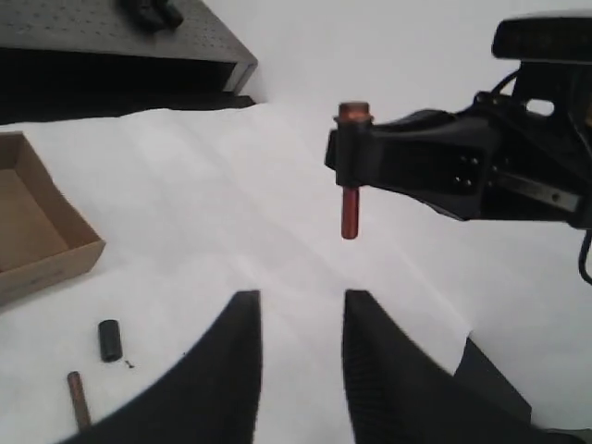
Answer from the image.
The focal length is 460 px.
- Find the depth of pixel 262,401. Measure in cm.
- 47.4 centimeters
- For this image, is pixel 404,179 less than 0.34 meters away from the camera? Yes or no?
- Yes
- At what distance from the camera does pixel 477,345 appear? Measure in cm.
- 82.9 centimeters
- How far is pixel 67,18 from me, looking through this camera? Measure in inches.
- 24.3 inches
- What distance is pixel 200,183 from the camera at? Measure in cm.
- 64.3 centimeters
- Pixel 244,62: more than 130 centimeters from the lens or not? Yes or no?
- No
